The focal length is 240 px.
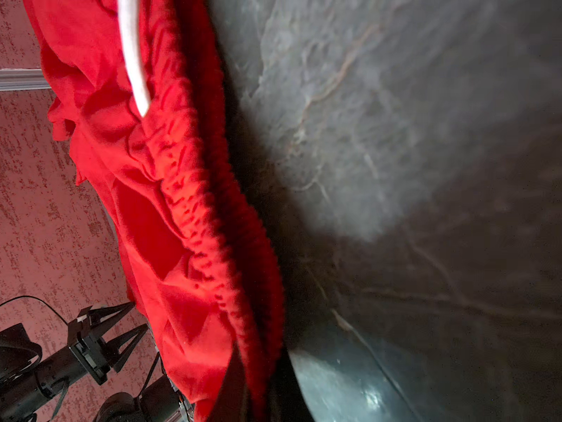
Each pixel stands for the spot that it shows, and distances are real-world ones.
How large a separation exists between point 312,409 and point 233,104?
0.410 feet

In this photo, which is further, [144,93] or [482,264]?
[144,93]

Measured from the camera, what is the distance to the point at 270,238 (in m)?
0.090

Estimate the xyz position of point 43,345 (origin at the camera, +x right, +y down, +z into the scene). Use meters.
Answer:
(-0.602, 0.320, 0.542)

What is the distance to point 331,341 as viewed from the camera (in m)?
0.084

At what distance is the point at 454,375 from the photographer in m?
0.058

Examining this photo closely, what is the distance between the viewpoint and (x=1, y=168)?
0.526 metres

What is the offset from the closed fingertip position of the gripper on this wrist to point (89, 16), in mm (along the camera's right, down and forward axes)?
(-85, -140, 12)

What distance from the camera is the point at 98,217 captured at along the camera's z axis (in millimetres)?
649

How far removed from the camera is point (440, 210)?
49 millimetres

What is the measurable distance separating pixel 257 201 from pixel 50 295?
789mm

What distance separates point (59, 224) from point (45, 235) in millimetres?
41

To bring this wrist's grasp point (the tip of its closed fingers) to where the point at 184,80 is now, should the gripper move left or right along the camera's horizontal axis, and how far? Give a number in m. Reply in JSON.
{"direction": "left", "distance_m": 0.019}

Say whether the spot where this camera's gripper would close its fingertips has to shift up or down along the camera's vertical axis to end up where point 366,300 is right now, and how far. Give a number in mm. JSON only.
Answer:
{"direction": "up", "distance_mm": 25}

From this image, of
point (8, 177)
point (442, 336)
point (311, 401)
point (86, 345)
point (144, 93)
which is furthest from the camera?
point (8, 177)

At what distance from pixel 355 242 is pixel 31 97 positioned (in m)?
0.932

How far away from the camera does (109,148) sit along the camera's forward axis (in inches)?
4.29

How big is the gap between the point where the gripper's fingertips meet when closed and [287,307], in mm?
18

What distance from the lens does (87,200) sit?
635mm

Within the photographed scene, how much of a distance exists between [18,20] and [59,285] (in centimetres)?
59.0

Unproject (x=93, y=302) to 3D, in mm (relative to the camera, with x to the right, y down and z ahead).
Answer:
(-530, 241, 618)

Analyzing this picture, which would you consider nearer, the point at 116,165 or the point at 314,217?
the point at 314,217

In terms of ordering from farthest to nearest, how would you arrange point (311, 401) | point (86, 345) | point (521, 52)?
point (86, 345), point (311, 401), point (521, 52)

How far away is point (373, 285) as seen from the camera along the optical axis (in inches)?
2.55

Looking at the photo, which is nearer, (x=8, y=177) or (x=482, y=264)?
(x=482, y=264)

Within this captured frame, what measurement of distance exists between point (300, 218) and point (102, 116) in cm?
11.2

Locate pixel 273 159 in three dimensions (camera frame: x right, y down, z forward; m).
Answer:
(-0.003, -0.016, 0.075)
